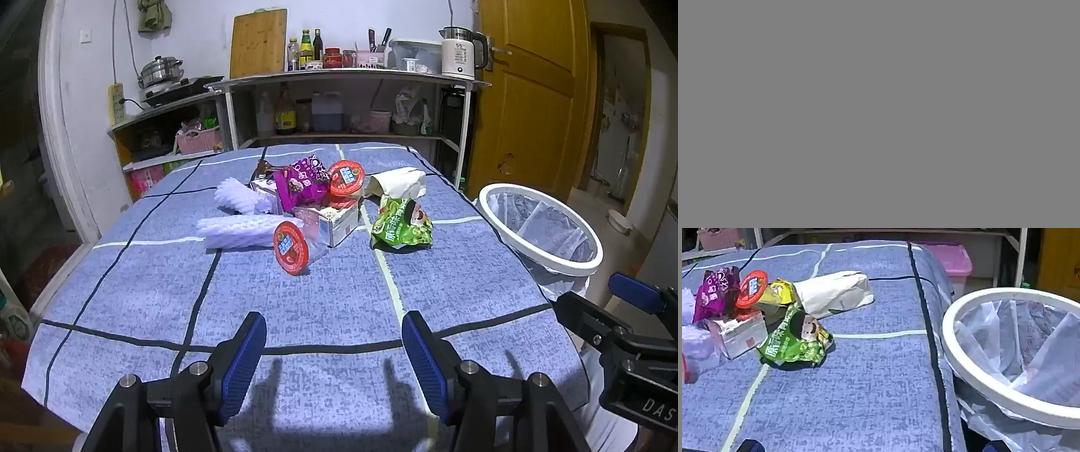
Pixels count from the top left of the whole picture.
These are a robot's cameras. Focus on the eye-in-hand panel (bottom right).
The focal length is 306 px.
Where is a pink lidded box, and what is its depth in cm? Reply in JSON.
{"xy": [953, 261], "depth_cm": 103.6}
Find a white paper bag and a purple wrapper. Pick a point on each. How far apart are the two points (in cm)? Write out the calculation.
White paper bag: pixel (833, 291), depth ≈ 33.7 cm
Purple wrapper: pixel (715, 293), depth ≈ 29.7 cm
Offset in the image plane ≈ 12.9 cm
Depth offset = 33.7 − 29.7 = 4.0 cm
Distance = √(offset in the image plane² + depth offset²) = √(12.9² + 4.0²) = 13.5 cm
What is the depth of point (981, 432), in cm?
26.6
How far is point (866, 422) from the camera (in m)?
0.217
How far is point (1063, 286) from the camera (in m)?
1.080
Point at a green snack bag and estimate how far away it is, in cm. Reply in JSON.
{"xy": [797, 341], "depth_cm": 28.2}
